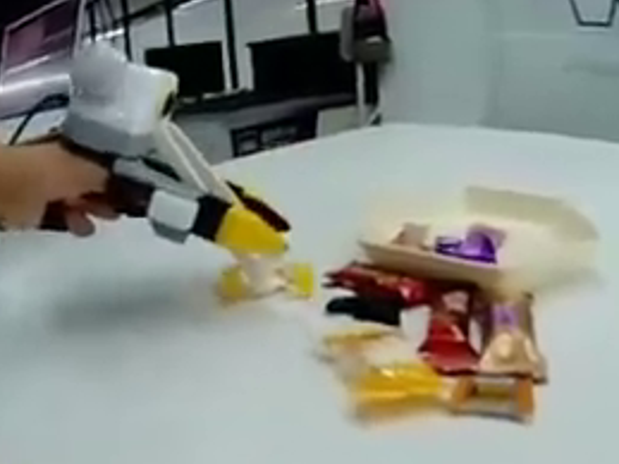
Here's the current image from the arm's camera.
What's the depth to point (120,87)?
0.32 meters.
Distance between point (364,111) and point (417,80) please
0.34 meters.
Distance between point (182,27) and point (120,87) please
4.32 meters.
